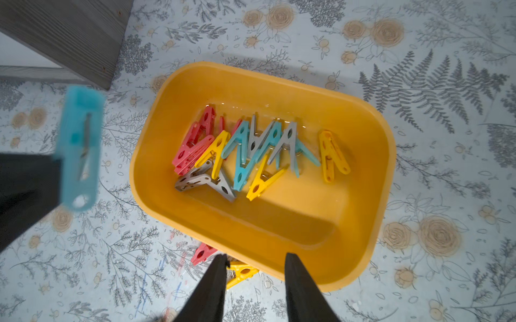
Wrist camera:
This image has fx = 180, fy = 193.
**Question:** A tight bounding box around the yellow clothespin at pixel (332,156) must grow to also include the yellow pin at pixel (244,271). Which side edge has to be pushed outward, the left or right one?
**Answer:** left

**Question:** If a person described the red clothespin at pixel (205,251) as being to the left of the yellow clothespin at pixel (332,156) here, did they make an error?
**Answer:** no

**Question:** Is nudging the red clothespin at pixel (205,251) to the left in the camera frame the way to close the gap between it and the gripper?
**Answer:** no

